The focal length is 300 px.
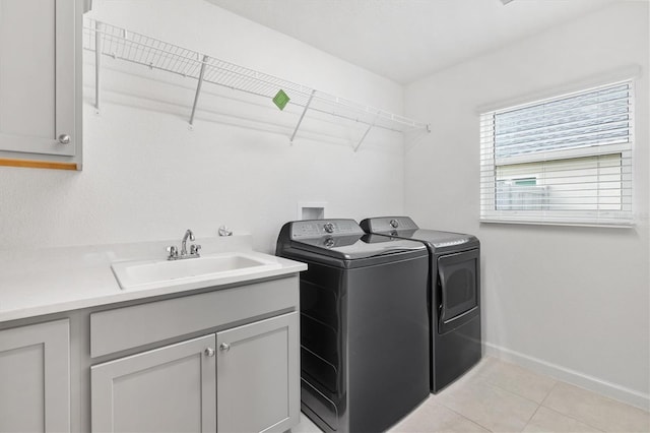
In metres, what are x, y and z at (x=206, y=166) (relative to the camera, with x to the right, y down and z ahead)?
(-0.70, -0.30, 1.79)

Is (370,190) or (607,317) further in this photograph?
(370,190)

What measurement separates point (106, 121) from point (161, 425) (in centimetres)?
138

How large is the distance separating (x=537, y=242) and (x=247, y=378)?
6.84 feet

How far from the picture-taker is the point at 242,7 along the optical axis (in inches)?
72.5

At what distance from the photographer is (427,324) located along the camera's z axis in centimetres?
185

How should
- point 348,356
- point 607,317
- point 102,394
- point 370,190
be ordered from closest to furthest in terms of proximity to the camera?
1. point 102,394
2. point 348,356
3. point 607,317
4. point 370,190

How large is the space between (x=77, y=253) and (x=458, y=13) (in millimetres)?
2511

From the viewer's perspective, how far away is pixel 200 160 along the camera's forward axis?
1.77 m

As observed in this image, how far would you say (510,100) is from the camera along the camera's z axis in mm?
2234

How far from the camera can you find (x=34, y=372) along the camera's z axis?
0.89 metres

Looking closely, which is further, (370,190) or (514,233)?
(370,190)

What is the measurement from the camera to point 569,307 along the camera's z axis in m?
2.02

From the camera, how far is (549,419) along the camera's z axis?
1.68 metres

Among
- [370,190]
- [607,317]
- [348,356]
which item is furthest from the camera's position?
[370,190]

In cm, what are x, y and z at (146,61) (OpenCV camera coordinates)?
(-95, -83, 161)

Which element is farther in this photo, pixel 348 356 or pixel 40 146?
pixel 348 356

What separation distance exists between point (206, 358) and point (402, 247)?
1152mm

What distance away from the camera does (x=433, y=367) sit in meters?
1.89

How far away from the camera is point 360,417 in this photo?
149cm

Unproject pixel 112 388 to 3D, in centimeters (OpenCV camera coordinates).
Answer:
(-71, 57, 100)

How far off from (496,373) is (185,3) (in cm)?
309

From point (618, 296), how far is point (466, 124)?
5.06 ft
